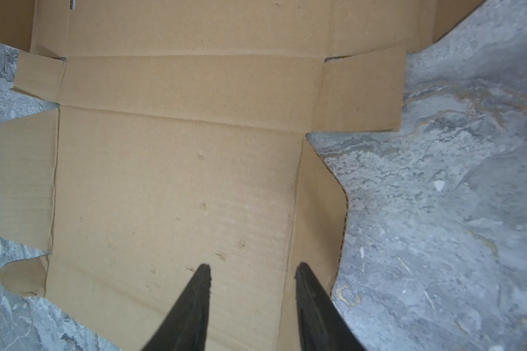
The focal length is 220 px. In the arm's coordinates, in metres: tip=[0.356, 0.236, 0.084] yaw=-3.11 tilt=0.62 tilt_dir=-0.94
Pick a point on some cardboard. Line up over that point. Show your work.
Cardboard: pixel (172, 172)
Going straight down, the gripper lands at: (285, 228)
Gap right in the picture ~ -0.100 m
Gap up in the picture ~ 0.036 m
Picture right, in the arm's axes = (cos(yaw), sin(yaw)) = (cos(-3.11), sin(-3.11)) = (-1.000, -0.032)
Picture up, in the arm's axes = (-sin(yaw), cos(yaw)) = (0.032, -1.000)
Move = gap right * picture right + gap up * picture up = -0.100 * (-1.000, -0.032) + 0.036 * (0.032, -1.000) = (0.101, -0.033) m
New position = tip + move = (0.356, 0.236) + (0.101, -0.033) = (0.457, 0.203) m
Length of the move = sqrt(0.101**2 + (-0.033)**2) = 0.106 m
Lined up to begin with (within 0.02 m)? 0.106 >= 0.02, so no
